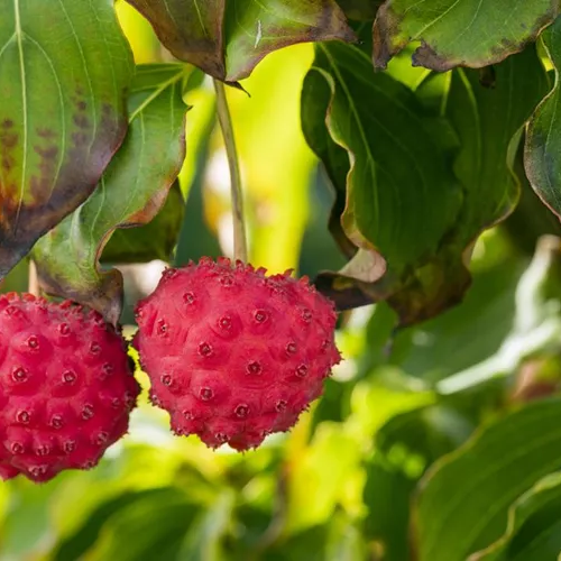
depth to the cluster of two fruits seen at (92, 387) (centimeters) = 18.8
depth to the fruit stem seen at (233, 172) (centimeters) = 18.9
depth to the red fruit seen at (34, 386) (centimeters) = 18.9
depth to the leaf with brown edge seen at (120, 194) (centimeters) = 17.7
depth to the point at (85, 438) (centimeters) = 18.9
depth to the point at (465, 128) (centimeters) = 19.9
